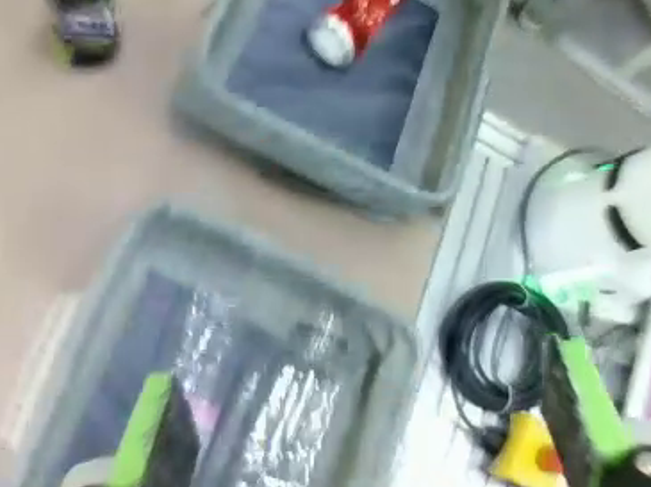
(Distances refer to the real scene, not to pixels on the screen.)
- how far away is point 601,29 from point 8,63
- Somewhere around 195.4cm.
- In terms of distance from the camera, does point 550,52 exceed point 75,134?
- yes
- Tell me the distance from the camera to point 8,311.
- Around 42.5cm.
